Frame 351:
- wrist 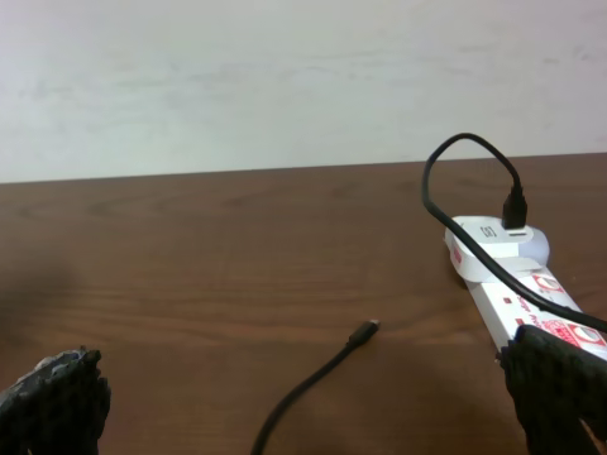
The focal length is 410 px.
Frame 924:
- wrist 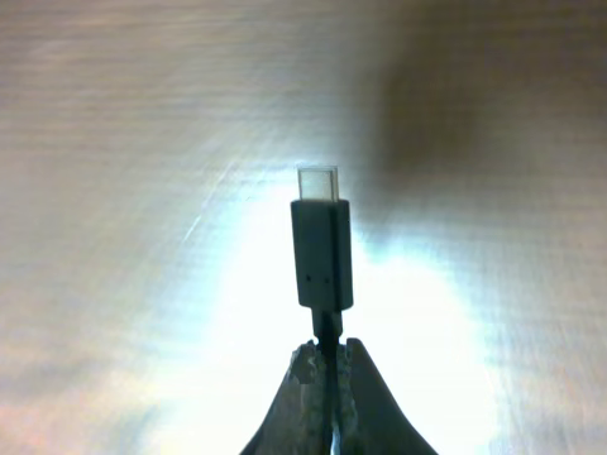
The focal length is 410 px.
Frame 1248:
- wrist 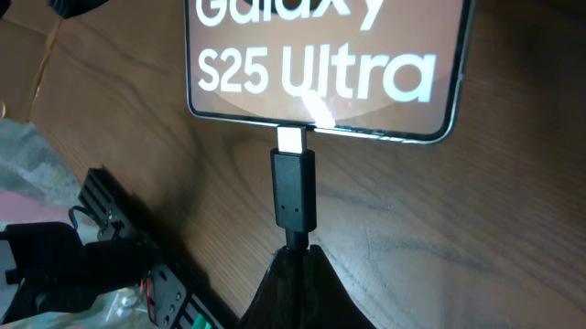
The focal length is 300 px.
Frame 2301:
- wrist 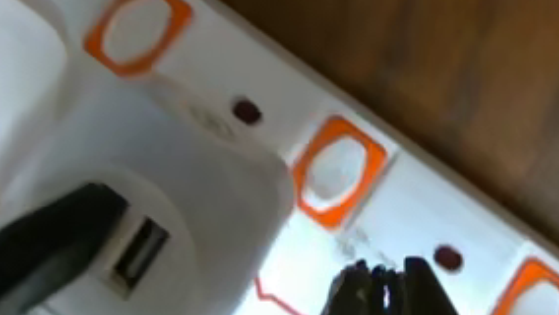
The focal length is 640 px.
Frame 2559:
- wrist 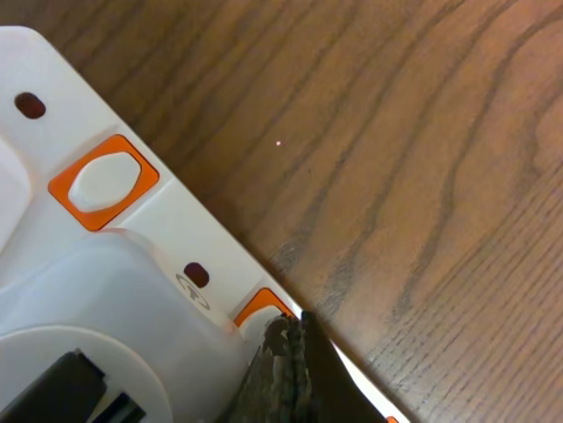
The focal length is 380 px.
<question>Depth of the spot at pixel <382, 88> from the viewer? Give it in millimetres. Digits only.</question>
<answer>129</answer>
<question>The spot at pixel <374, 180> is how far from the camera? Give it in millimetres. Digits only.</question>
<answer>129</answer>
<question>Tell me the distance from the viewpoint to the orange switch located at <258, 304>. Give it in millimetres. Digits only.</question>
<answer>101</answer>
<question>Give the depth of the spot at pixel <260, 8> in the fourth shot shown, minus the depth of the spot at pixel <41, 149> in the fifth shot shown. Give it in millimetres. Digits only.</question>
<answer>76</answer>
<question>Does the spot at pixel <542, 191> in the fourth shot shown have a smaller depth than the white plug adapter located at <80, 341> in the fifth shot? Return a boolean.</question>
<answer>false</answer>
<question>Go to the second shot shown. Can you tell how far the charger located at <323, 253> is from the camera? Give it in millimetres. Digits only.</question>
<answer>90</answer>
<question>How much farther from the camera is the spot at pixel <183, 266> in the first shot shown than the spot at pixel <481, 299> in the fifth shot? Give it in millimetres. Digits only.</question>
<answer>278</answer>
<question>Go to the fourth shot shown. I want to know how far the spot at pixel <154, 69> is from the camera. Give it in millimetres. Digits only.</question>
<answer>145</answer>
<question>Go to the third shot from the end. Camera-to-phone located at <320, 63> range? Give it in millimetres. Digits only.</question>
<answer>70</answer>
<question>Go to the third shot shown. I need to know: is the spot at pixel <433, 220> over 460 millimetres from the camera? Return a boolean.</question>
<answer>false</answer>
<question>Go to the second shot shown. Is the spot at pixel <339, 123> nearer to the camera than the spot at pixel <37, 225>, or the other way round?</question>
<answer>spot at pixel <339, 123></answer>
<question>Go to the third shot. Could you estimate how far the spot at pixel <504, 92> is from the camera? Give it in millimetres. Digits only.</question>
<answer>230</answer>
